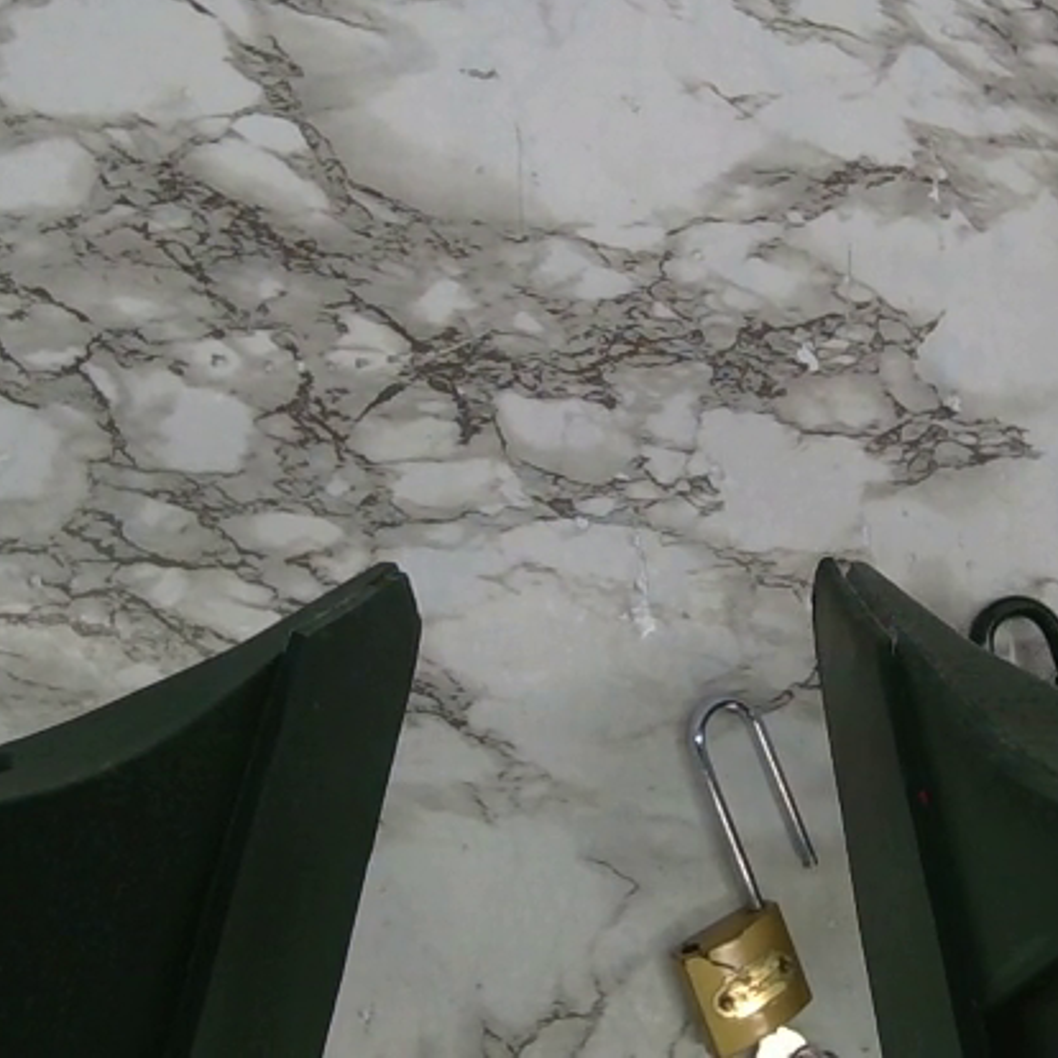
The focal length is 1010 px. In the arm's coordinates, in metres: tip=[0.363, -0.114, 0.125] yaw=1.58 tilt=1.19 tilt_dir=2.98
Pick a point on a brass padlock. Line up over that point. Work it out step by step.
Brass padlock: at (739, 967)
Where the gripper would land: (455, 649)
Offset right in the picture ≈ 0.071 m
Offset up in the picture ≈ -0.076 m
Picture right, in the arm's axes = (cos(yaw), sin(yaw)) = (cos(1.58), sin(1.58)) = (-0.009, 1.000)
Picture up, in the arm's axes = (-sin(yaw), cos(yaw)) = (-1.000, -0.009)
Move = offset right × picture right + offset up × picture up = 0.071 × (-0.009, 1.000) + (-0.076) × (-1.000, -0.009) = (0.075, 0.072) m
New position = tip + move = (0.363, -0.114) + (0.075, 0.072) = (0.438, -0.042) m
Distance to move = √(0.075² + 0.072²) = 0.104 m
Already lined up (within 0.02 m)? 0.104 ≥ 0.02, so no
